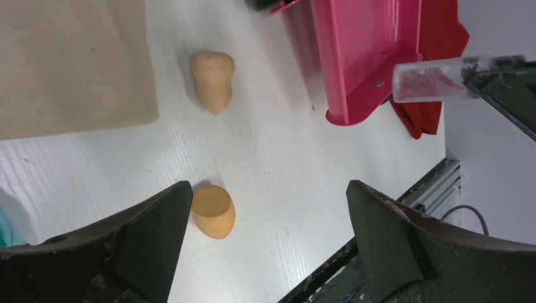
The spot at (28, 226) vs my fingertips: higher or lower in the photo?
Lower.
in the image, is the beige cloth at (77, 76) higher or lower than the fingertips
Higher.
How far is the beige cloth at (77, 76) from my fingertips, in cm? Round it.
Around 16 cm.
